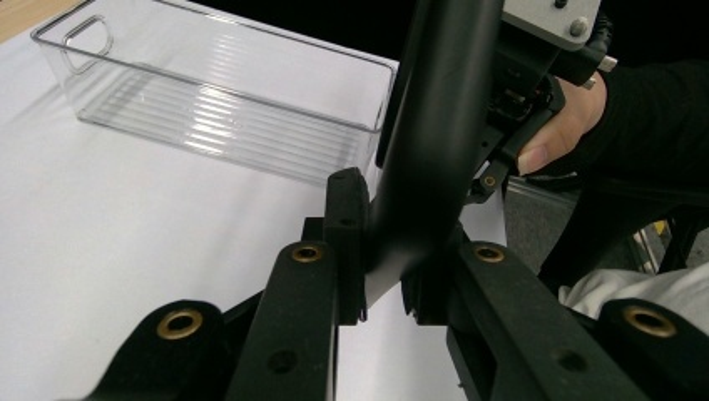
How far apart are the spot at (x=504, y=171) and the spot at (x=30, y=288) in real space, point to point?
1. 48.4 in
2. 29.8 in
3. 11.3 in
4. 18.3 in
3
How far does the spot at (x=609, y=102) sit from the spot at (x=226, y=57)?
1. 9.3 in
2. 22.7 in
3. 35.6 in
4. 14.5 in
4
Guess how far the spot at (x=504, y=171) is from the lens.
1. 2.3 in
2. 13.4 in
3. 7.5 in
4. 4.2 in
3
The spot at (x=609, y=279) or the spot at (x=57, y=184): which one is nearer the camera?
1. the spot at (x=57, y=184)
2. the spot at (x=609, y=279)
1
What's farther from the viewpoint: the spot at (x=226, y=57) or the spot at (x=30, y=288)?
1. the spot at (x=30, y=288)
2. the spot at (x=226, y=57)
2
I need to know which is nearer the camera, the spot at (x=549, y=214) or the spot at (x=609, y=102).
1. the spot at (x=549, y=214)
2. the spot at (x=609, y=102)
2
